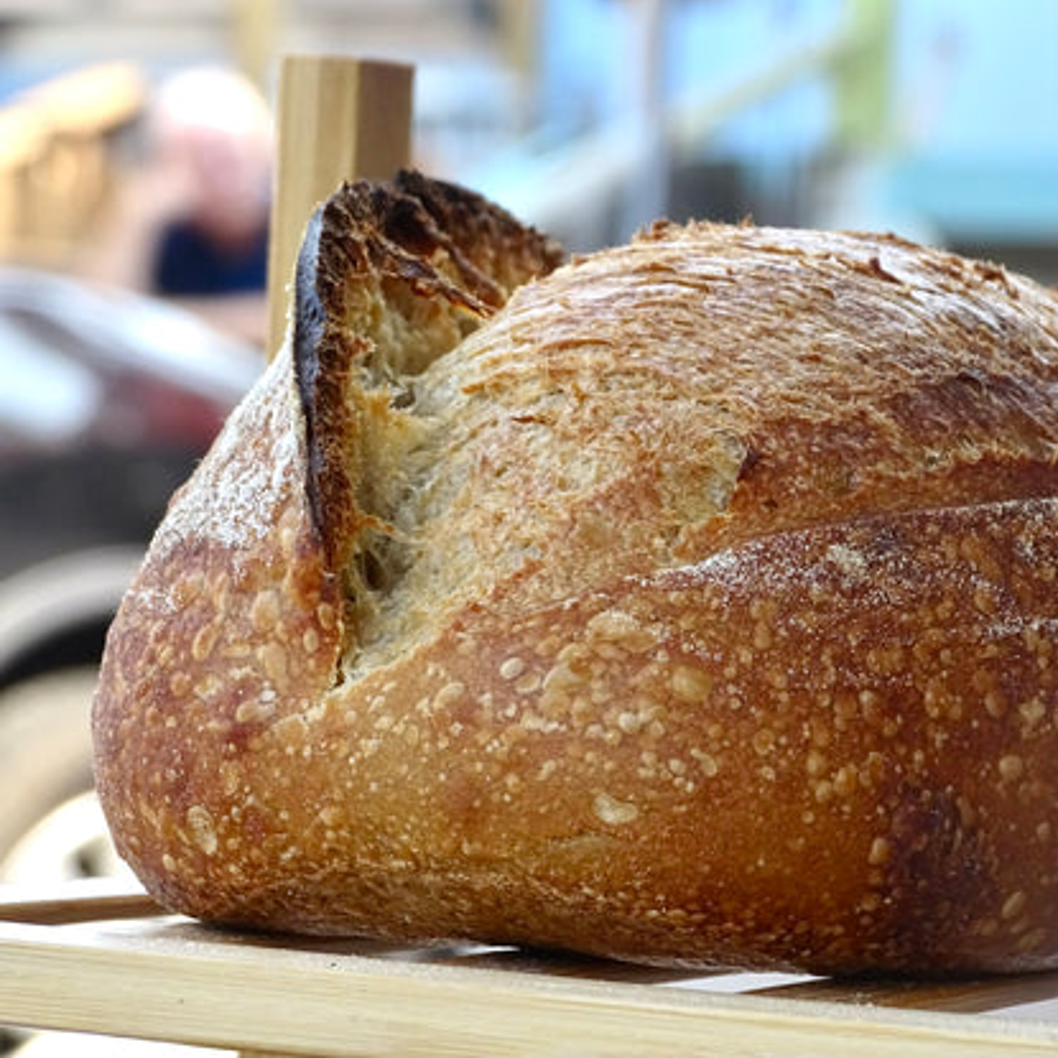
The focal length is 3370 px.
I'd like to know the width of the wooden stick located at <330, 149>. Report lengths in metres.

I'd estimate 0.03 meters.

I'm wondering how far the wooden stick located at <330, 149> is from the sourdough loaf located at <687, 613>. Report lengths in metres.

roughly 0.20 meters

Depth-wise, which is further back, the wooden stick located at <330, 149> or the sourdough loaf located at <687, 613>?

The wooden stick is the farther one.

